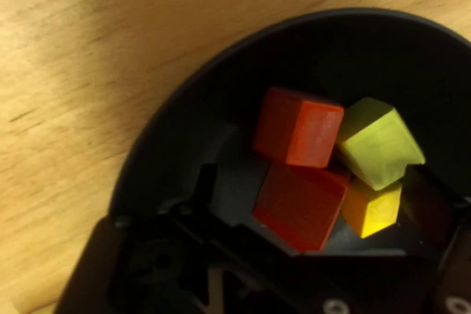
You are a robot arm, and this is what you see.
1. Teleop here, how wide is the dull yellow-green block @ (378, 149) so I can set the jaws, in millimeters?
approx. 32 millimeters
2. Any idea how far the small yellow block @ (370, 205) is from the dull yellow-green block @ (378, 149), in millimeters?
approx. 28 millimeters
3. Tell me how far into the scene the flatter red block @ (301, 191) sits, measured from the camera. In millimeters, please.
approx. 158 millimeters
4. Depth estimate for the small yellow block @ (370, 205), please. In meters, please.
approx. 0.163 meters
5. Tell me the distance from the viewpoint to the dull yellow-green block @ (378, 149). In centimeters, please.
approx. 15.6 centimeters
